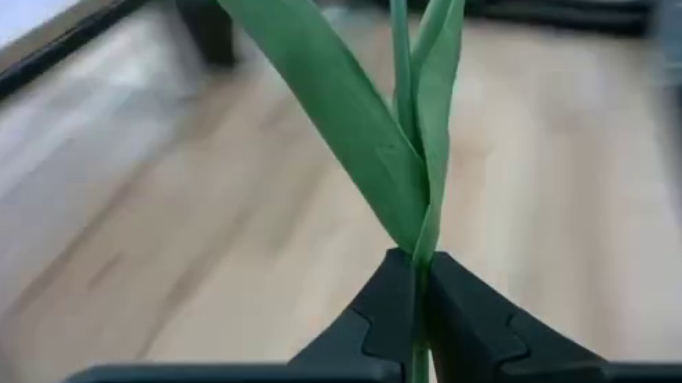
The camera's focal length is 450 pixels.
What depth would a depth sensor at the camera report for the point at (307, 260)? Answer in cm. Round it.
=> 37
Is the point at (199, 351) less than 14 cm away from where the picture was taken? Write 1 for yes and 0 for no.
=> 0
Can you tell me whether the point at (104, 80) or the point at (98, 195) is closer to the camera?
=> point at (98, 195)
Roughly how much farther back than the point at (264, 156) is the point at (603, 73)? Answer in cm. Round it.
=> 11
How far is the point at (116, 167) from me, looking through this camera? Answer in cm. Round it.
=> 46
